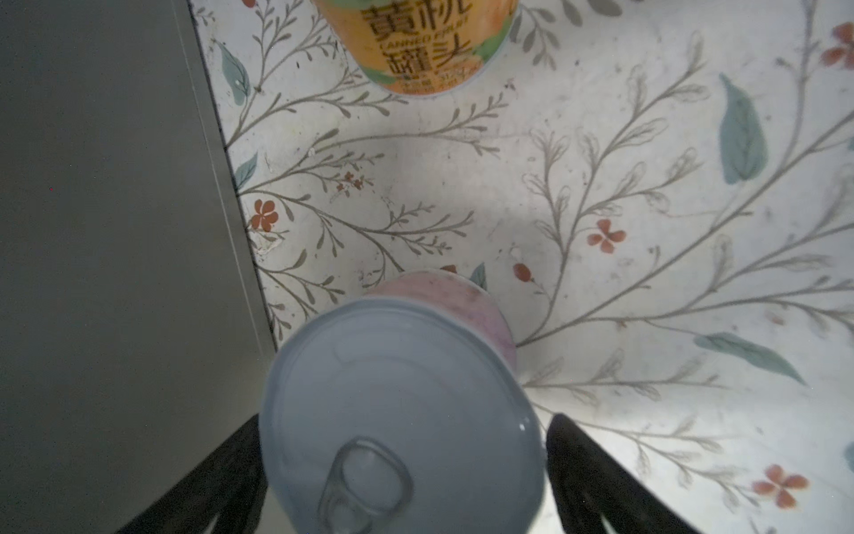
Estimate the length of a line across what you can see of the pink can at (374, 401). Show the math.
Real size ≈ 7.2 cm
Edges: (263, 401), (529, 401)
Size in the image = 529 − 263 = 266 px
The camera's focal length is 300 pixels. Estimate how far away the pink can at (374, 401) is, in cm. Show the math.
Depth = focal length × real size ÷ size in the image = 300 × 7.2 ÷ 266 = 8.1 cm
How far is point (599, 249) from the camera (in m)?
0.12
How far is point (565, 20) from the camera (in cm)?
11.3
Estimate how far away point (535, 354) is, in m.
0.12
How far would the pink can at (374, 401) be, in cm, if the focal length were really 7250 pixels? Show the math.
Depth = focal length × real size ÷ size in the image = 7250 × 7.2 ÷ 266 = 196.2 cm
